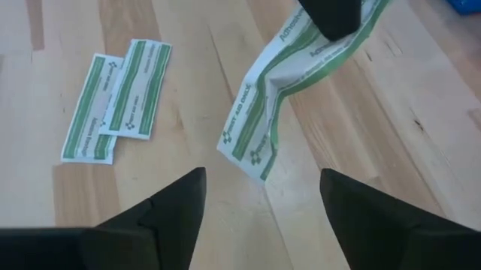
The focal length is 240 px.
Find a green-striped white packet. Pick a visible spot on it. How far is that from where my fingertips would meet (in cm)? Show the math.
Where the fingertips would meet: at (264, 177), depth ≈ 10.9 cm
Green-striped white packet: at (132, 104), depth ≈ 18.5 cm
Forward = object depth − fingertip depth = 18.5 − 10.9 = 7.6 cm
Right of the fingertips ≈ -9.3 cm
Down from the fingertips ≈ -4.2 cm
Straight-line distance = √(forward² + right² + down²) = √(7.6² + (-9.3)² + (-4.2)²) = 12.7 cm
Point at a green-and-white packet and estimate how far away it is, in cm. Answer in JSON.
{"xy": [299, 57], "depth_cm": 9.2}
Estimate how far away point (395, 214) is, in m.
0.064
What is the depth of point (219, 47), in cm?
21.4
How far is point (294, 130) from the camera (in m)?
0.192
